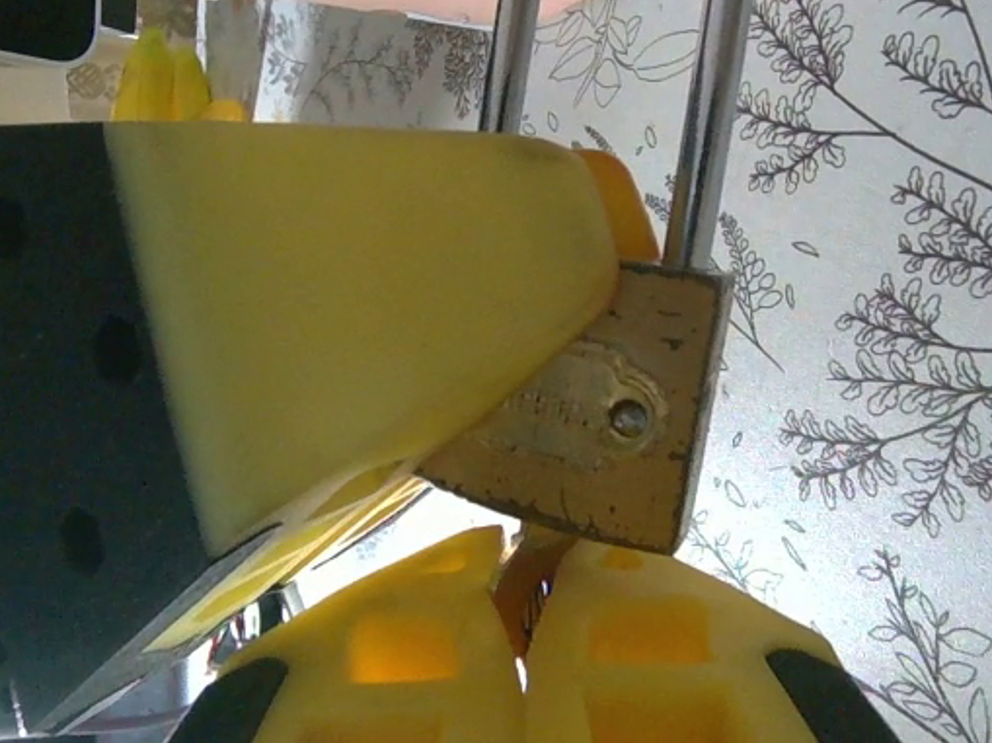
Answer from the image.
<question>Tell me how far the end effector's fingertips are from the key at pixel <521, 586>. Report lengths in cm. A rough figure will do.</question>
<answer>Around 2 cm, I'd say.</answer>
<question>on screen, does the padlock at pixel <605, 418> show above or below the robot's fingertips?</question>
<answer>The padlock at pixel <605, 418> appears above the robot's fingertips in the shot.</answer>
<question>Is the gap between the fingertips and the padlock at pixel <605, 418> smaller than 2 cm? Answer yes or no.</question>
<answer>No.</answer>
